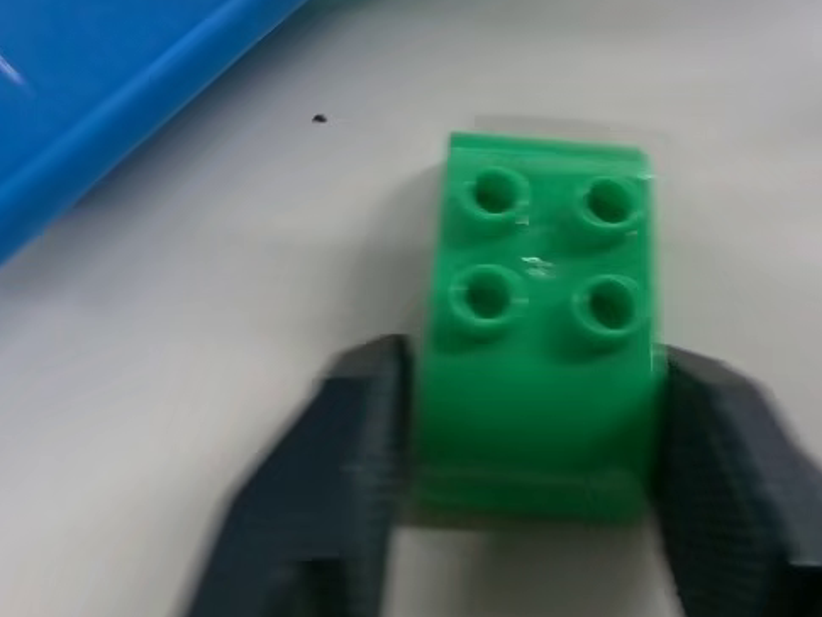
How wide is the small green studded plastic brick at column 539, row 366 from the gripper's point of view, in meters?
0.030 meters
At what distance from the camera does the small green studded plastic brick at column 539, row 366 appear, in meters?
0.087 meters
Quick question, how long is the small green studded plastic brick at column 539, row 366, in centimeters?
5.5 centimeters
